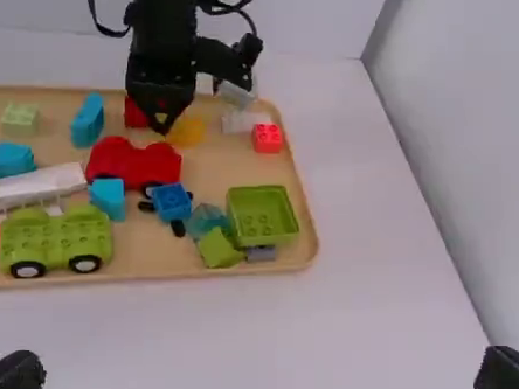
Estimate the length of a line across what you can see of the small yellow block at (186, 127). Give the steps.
Real size: about 3.8 cm
Endpoints: (183, 147), (189, 117)
Size in pixels = sqrt((189 - 183)^2 + (147 - 117)^2) = 31 px
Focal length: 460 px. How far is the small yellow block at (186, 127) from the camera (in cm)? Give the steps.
Depth = focal length * real size / size in pixels = 460 * 3.8 / 31 = 56.4 cm
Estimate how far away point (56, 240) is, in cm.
41.5
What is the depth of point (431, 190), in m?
0.616
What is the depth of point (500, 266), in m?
0.498
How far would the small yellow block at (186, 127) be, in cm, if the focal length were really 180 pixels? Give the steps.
Depth = focal length * real size / size in pixels = 180 * 3.8 / 31 = 22.1 cm
